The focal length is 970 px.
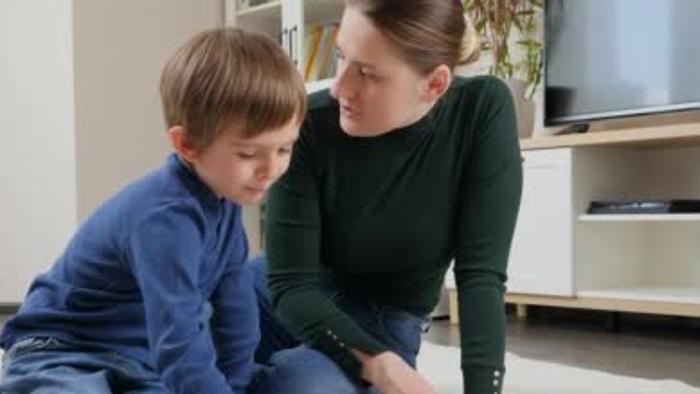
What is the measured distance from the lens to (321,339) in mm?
1264

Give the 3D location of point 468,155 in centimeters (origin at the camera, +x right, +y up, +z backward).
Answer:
(16, 6, -132)

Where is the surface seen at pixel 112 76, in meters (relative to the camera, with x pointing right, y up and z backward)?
(-0.86, 0.44, -3.47)

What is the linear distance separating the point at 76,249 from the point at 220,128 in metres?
0.25

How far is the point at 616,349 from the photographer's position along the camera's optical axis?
7.93 feet

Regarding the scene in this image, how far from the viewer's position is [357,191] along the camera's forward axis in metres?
1.32

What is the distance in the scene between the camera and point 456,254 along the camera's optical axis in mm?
1338

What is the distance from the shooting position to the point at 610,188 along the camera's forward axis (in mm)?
2947

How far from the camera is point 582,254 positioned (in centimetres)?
286

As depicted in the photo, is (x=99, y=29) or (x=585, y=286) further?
(x=99, y=29)

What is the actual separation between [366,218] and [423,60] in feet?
0.78

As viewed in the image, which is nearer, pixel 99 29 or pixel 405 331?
pixel 405 331

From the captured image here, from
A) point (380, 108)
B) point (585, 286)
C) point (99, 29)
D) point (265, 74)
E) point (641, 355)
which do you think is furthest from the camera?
point (99, 29)

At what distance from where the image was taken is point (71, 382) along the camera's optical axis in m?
1.07

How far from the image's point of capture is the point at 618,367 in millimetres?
2117

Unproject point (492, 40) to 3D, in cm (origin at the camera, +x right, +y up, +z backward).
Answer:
(44, 49, -311)

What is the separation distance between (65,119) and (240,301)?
2.41 meters

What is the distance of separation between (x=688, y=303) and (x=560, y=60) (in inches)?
35.1

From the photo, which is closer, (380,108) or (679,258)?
(380,108)

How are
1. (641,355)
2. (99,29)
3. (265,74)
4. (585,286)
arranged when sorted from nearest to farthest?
(265,74) < (641,355) < (585,286) < (99,29)

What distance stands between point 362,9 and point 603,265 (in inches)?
75.2

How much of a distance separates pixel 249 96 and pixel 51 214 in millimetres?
2581

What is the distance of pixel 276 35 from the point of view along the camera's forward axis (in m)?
3.61
